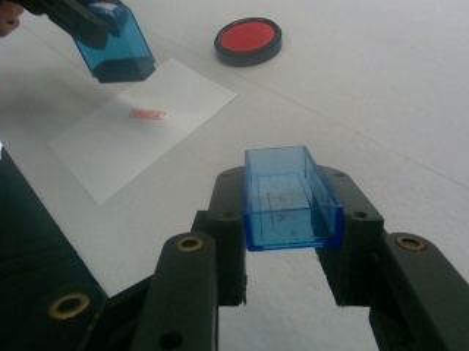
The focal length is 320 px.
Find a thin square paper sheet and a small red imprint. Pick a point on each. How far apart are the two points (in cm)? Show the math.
Thin square paper sheet: pixel (113, 144), depth ≈ 27.5 cm
Small red imprint: pixel (154, 114), depth ≈ 29.0 cm
Gap in the image plane ≈ 4.2 cm
Depth gap = 29.0 - 27.5 = 1.5 cm
Distance = √(gap in the image plane² + depth gap²) = √(4.2² + 1.5²) = 4.5 cm
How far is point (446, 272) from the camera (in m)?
0.062
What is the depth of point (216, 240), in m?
0.077
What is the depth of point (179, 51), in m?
0.345
